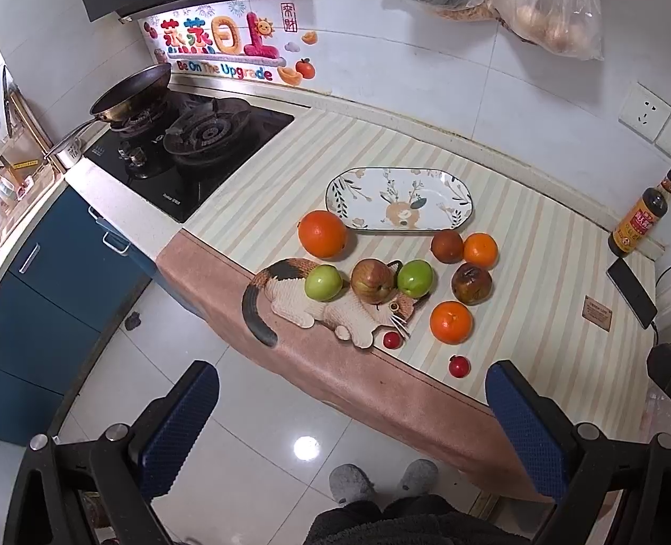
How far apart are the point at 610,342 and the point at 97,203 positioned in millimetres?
1246

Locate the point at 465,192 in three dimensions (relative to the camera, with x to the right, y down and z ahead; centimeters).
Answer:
(25.1, -15.5, 58.2)

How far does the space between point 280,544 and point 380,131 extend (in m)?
1.43

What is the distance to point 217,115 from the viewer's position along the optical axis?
2.561 feet

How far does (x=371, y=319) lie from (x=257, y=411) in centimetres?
90.1

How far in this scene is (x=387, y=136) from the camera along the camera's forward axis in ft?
2.35

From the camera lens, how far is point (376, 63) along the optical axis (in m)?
0.60

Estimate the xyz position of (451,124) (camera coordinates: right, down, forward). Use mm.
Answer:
(252, -328, 632)

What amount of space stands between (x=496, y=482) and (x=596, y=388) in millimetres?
242

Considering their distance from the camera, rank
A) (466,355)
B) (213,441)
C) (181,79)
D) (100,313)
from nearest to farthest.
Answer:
(466,355)
(181,79)
(213,441)
(100,313)

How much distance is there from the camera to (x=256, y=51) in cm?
73.1

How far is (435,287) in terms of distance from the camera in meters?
0.52

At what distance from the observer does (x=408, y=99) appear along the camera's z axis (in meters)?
0.64

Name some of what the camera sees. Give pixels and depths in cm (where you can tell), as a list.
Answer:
- red apple [373,281]: 47.2 cm
- large orange [323,234]: 51.6 cm
- empty oval patterned plate [398,199]: 60.9 cm
- frying pan [135,91]
- cat-shaped mat [328,313]: 51.4 cm

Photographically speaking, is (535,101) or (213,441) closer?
(535,101)

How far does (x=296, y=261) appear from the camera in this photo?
1.861 ft

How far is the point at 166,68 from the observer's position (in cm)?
80.2

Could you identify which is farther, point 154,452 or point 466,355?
point 466,355
